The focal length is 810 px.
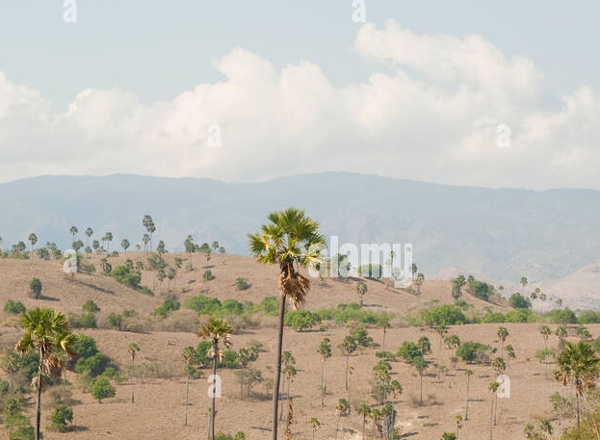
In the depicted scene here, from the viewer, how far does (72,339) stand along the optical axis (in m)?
39.5

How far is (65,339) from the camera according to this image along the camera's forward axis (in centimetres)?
3687

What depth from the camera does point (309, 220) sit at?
25866mm

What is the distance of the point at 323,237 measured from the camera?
2648 cm

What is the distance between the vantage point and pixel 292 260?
1028 inches
